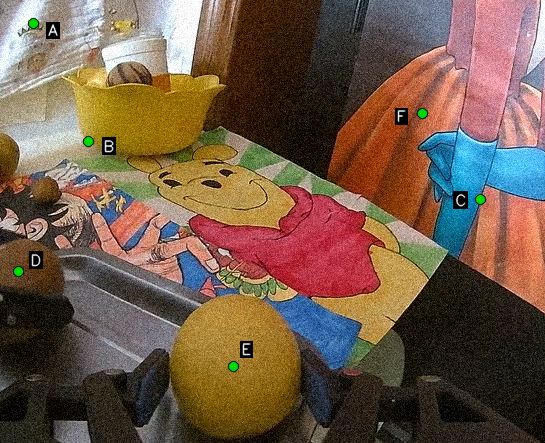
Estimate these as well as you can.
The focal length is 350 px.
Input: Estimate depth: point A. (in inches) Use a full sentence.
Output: The camera sees point A at a depth of 13.1 in.
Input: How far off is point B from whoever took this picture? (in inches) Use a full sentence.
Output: In this image, the depth of point B is roughly 16.3 in.
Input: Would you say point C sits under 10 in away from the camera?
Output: no
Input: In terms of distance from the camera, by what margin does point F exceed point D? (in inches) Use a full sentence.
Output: Subtracting the depth of point D from that of point F gives 16.8 in.
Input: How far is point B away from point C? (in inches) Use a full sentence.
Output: The distance separating point B and point C is roughly 24.0 in.
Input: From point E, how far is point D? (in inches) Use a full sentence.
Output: Point E and point D sit about 4.6 in from each other.
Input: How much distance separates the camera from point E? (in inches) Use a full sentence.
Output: The depth of point E is 4.0 in.
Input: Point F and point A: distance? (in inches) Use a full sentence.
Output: The straight-line distance between point F and point A is 23.9 in.
